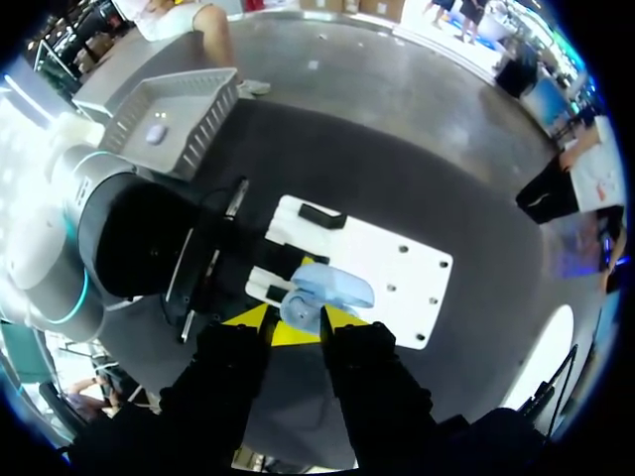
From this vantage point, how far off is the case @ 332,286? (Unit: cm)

10.8 centimetres

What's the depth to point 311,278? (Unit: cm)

10.8 centimetres

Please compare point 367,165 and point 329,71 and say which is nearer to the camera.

Point 367,165

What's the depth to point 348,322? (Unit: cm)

9.0 centimetres

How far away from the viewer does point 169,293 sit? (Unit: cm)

11.7 centimetres

